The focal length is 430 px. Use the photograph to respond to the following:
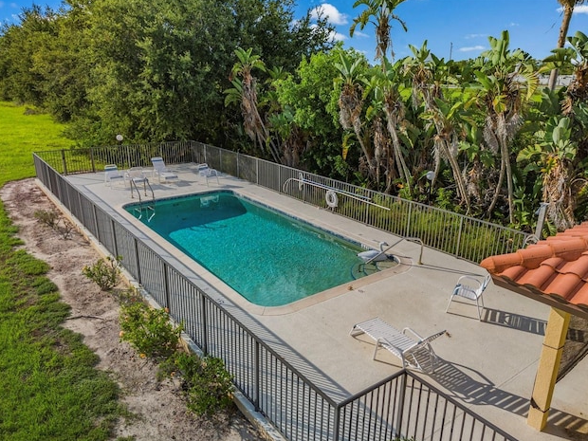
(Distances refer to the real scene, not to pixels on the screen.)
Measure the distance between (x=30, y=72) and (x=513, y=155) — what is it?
1534 inches

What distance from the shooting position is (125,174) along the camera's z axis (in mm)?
17542

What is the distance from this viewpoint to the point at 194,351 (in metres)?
6.92

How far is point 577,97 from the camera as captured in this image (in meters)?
10.9

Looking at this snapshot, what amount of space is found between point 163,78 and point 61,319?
45.7 ft

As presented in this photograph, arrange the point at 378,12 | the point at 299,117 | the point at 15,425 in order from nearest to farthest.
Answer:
the point at 15,425, the point at 378,12, the point at 299,117

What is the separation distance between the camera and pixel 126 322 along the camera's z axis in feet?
23.1

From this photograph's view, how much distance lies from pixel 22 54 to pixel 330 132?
35746 mm

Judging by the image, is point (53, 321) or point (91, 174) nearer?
point (53, 321)

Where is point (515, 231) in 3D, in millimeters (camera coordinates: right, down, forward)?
(4901, 253, 9560)

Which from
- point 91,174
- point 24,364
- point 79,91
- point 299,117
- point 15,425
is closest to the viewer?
point 15,425

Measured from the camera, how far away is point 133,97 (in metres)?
19.4

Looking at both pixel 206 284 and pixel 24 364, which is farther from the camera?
pixel 206 284

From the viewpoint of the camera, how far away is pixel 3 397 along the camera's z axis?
5886mm

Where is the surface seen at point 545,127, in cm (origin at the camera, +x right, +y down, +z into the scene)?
(649, -240, 1116)

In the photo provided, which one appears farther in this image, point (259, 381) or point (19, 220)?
point (19, 220)

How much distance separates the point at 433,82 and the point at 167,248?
8653 millimetres

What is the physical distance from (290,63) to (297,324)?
17.2 meters

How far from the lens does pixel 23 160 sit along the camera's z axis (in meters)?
22.5

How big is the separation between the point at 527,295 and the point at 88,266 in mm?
9407

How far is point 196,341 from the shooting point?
7165mm

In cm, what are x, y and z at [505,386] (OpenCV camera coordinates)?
(312, 245, 636)

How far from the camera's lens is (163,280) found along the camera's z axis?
8014mm
